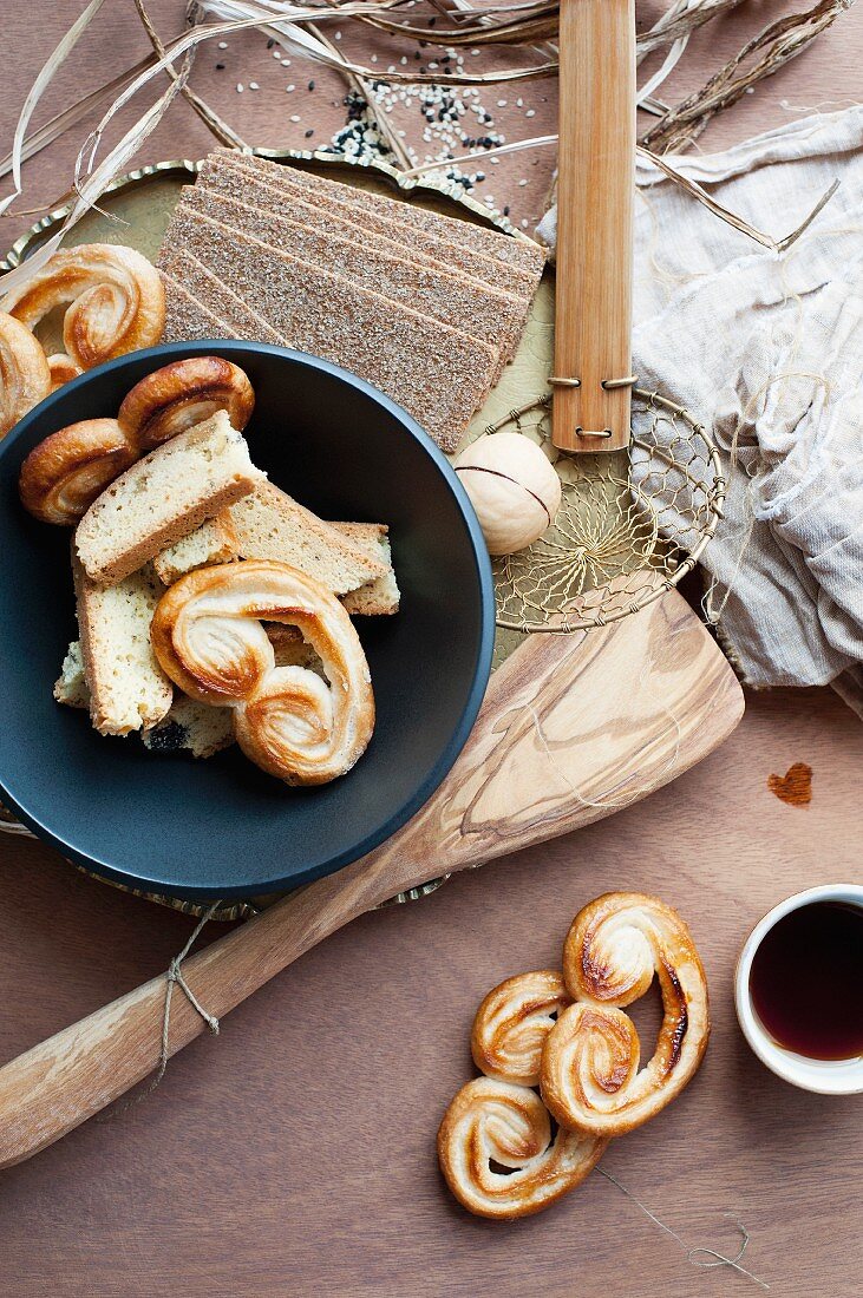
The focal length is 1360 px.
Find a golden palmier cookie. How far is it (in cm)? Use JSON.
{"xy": [610, 1034], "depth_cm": 50.9}
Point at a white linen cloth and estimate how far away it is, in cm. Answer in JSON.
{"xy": [766, 387], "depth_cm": 50.8}
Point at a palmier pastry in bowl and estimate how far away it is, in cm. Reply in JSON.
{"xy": [128, 433], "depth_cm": 43.8}
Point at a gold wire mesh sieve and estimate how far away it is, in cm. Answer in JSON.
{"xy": [613, 520], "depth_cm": 51.5}
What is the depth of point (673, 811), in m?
0.537
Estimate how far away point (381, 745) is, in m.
0.458
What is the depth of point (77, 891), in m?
0.527
